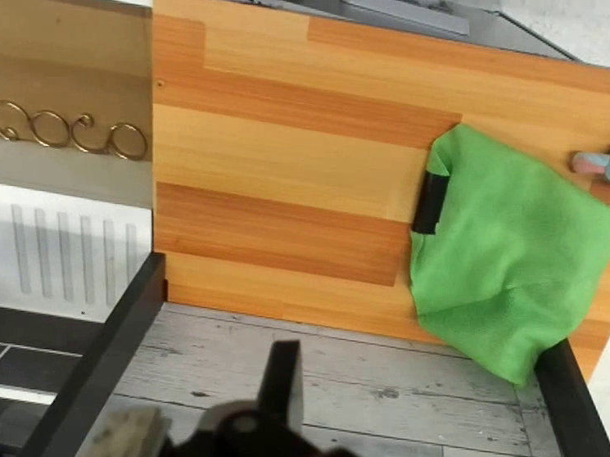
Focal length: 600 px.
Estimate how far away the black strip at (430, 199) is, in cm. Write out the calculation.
Physical size ≈ 5.2 cm
Endpoints: (422, 233), (436, 174)
Apparent size = √((436 - 422)² + (233 - 174)²) = 61 px
Distance = focal length · physical size / apparent size = 600 · 5.2 / 61 = 51.1 cm
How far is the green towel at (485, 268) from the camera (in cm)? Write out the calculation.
Physical size ≈ 18.0 cm
Endpoints: (443, 341), (547, 164)
Apparent size = √((547 - 443)² + (341 - 164)²) = 205 px
Distance = focal length · physical size / apparent size = 600 · 18.0 / 205 = 52.7 cm
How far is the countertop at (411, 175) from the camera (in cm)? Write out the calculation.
Physical size ≈ 26.3 cm
Endpoints: (384, 333), (436, 39)
Apparent size = √((436 - 384)² + (333 - 39)²) = 299 px
Distance = focal length · physical size / apparent size = 600 · 26.3 / 299 = 52.8 cm
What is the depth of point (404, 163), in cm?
49.2
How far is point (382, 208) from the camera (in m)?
0.513
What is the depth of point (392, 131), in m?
0.479
